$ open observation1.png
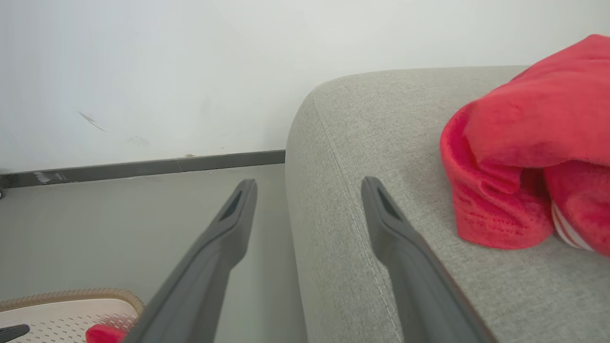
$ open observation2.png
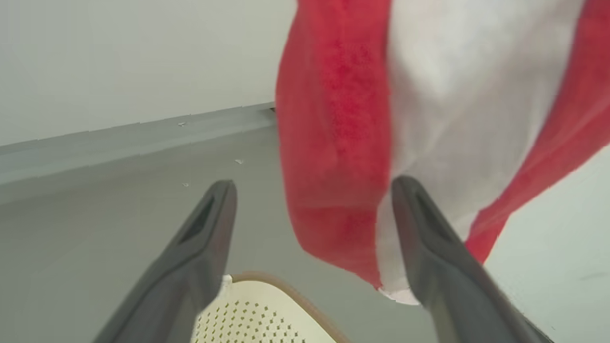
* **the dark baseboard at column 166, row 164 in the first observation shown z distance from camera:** 76.1 cm
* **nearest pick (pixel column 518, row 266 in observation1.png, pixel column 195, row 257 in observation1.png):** Pixel column 195, row 257 in observation1.png
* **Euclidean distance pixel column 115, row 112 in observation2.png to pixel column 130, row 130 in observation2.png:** 5.4 cm
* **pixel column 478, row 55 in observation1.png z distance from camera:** 69.8 cm
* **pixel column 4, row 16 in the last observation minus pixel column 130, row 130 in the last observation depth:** -24.1 cm
